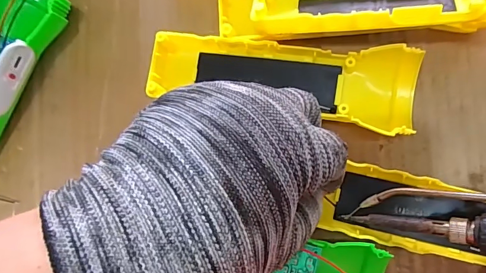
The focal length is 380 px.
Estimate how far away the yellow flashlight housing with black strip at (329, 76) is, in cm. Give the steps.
Edges: (150, 58), (415, 93)
Actual size: about 16.4 cm
Apparent size = sqrt((415 - 150)^2 + (93 - 58)^2) = 267 px
Distance = focal length * actual size / apparent size = 380 * 16.4 / 267 = 23.3 cm
